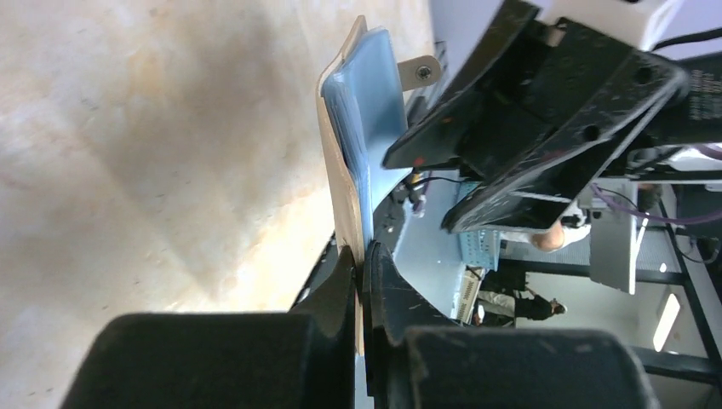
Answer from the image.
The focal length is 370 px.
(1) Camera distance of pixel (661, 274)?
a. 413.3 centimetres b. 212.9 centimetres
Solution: a. 413.3 centimetres
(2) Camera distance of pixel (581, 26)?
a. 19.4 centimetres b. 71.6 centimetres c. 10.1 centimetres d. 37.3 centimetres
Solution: a. 19.4 centimetres
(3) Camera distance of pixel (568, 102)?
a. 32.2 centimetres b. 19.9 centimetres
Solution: b. 19.9 centimetres
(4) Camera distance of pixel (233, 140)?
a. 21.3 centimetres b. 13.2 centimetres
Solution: a. 21.3 centimetres
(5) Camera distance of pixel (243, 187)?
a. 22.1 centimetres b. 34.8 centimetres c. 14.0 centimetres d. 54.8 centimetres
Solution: a. 22.1 centimetres
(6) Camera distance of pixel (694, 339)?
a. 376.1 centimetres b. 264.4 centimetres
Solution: a. 376.1 centimetres
